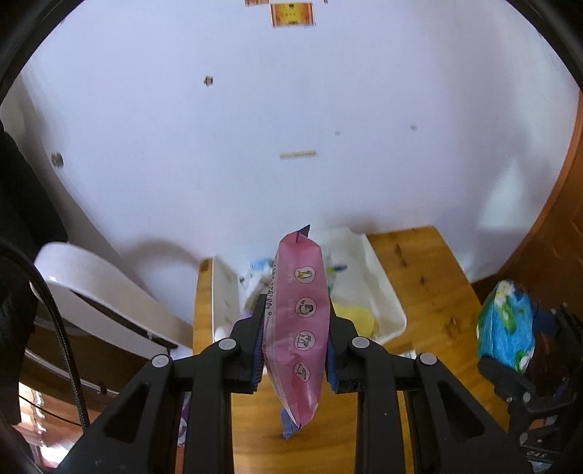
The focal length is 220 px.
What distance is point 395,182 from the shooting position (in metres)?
0.443

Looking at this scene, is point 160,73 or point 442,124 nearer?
point 160,73

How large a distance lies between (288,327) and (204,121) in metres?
0.343

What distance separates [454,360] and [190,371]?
479 millimetres

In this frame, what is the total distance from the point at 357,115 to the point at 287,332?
36.9 cm

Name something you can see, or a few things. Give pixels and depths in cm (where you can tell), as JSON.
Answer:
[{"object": "white appliance", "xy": [91, 291]}, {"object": "pouch", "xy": [504, 324]}, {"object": "wooden table", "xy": [430, 276], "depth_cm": 45.4}, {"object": "pink packet", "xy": [297, 328], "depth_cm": 8.1}, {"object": "white bin", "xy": [383, 284], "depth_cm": 37.9}]

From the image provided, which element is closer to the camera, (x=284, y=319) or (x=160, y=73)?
(x=284, y=319)

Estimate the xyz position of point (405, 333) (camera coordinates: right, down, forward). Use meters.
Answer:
(0.222, 0.176, 0.377)

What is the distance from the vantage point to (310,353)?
7.6cm

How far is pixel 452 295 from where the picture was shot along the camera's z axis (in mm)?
414

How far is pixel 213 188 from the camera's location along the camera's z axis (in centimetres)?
39.7

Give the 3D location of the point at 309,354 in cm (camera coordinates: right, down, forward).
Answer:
(0.6, 4.1, 7.6)

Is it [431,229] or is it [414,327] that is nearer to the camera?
[414,327]

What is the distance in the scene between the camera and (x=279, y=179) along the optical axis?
0.407 meters

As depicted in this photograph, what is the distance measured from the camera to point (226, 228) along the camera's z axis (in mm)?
475

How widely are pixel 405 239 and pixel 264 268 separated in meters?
0.369

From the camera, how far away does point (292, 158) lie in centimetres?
37.6

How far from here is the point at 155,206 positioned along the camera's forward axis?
1.305 ft
